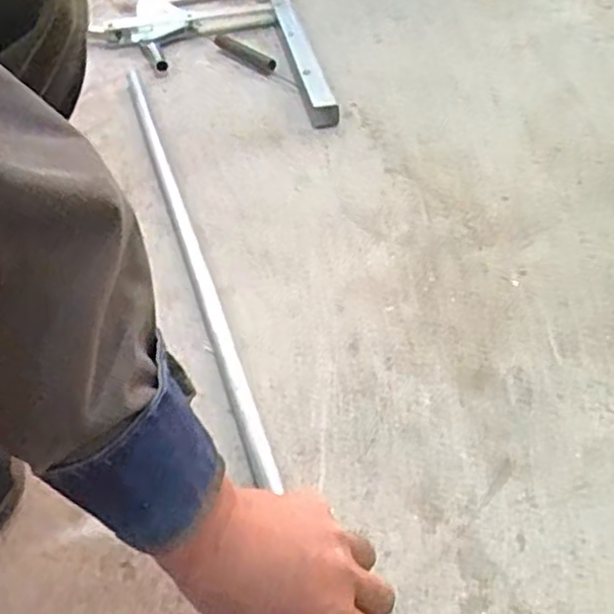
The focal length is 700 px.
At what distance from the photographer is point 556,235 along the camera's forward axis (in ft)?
2.393

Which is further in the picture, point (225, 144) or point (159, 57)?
point (159, 57)

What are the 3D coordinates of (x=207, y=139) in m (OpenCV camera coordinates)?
(-0.134, -0.225, 0.940)

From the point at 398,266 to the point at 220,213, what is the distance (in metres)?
0.232

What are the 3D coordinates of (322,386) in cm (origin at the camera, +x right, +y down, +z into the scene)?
(1.4, 6.9, 61.5)

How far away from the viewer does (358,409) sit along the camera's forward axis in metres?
0.593

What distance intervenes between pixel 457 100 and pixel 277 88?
0.854ft

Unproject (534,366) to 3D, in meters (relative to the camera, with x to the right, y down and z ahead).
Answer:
(0.200, 0.052, 0.611)

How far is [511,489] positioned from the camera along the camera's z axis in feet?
1.731

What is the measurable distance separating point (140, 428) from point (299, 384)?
0.309m

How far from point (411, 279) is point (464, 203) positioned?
14.6 cm

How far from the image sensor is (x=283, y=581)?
376 millimetres

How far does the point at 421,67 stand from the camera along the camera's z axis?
1.063m

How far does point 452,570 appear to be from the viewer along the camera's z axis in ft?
1.605

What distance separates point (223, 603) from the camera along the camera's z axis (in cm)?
38.6

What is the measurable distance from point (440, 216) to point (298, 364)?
26.3 centimetres

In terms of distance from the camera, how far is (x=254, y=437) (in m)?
0.562

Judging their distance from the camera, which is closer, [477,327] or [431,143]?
[477,327]

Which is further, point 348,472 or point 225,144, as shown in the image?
point 225,144

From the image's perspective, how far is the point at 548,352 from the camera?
61.9 cm

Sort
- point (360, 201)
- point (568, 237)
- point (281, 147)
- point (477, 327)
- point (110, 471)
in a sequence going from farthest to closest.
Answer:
point (281, 147) → point (360, 201) → point (568, 237) → point (477, 327) → point (110, 471)

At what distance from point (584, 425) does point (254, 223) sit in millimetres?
415

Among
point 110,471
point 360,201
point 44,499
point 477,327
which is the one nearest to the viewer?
point 110,471
